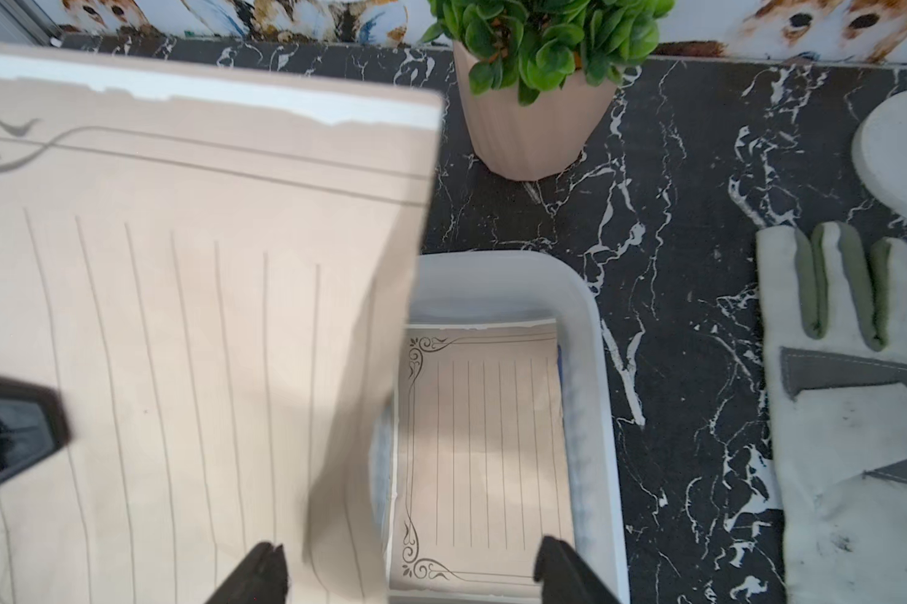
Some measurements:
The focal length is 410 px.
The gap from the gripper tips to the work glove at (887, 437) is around thirty-six centimetres.
